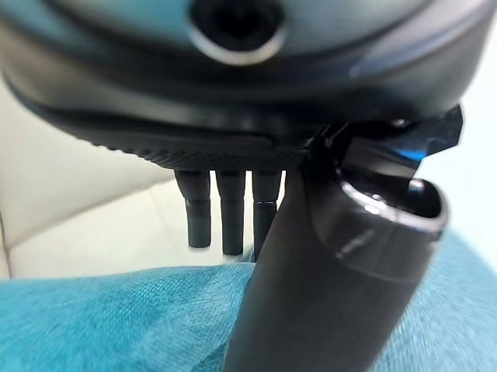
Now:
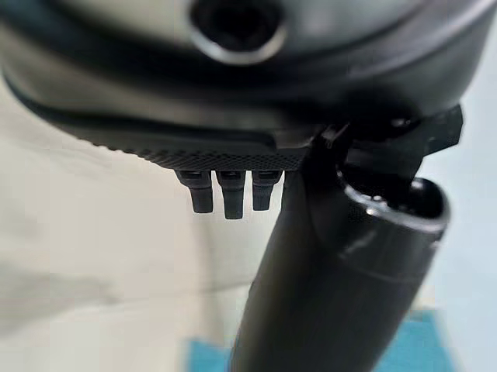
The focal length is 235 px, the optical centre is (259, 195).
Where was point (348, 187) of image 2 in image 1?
moved
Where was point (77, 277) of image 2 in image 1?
out of view
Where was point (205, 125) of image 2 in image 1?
on the gripper
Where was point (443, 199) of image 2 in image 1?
on the gripper
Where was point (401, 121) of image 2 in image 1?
on the gripper
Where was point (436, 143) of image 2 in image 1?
on the gripper
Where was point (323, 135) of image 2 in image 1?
on the gripper
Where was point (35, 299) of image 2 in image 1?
out of view
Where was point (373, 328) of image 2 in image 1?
on the gripper
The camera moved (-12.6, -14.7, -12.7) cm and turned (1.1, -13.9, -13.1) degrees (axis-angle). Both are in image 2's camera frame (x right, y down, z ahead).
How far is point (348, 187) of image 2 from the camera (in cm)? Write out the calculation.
In image 1: it moved, so can't triangulate
Depth ≈ 7.0 cm
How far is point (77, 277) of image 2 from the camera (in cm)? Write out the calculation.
In image 1: out of view, so can't triangulate
Depth ≈ 27.9 cm
